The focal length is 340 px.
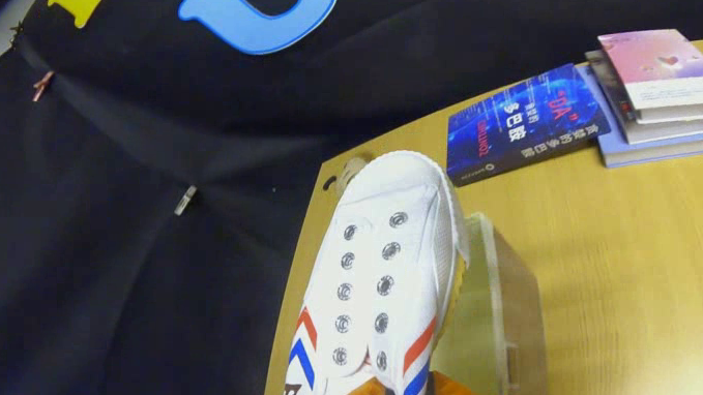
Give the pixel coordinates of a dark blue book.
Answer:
(525,123)

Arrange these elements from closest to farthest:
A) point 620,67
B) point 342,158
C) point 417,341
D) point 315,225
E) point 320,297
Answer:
point 417,341 < point 320,297 < point 620,67 < point 315,225 < point 342,158

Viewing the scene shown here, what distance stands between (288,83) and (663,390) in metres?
0.939

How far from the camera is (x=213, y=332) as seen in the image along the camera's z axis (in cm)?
87.5

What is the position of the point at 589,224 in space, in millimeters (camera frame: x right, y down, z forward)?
(294, 31, 347)

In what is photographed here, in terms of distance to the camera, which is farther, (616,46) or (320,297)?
(616,46)

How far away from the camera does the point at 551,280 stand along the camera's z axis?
339mm

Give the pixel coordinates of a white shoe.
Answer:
[385, 276]

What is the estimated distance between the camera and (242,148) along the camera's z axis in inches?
39.35

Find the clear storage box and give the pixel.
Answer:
[502, 318]

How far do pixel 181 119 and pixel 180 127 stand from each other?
0.119 ft

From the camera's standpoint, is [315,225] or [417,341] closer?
[417,341]

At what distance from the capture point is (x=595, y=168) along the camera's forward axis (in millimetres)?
387

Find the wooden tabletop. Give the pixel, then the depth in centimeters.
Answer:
(675, 309), 20.8 centimeters

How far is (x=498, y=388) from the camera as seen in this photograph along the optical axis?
15.9 cm

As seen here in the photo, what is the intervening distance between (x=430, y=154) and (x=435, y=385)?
1.913 feet

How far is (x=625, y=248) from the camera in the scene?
0.966 feet

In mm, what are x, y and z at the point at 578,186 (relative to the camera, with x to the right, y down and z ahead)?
(305, -27, 390)

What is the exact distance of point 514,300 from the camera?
232 millimetres

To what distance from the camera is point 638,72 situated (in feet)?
1.042

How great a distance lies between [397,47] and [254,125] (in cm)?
46.1
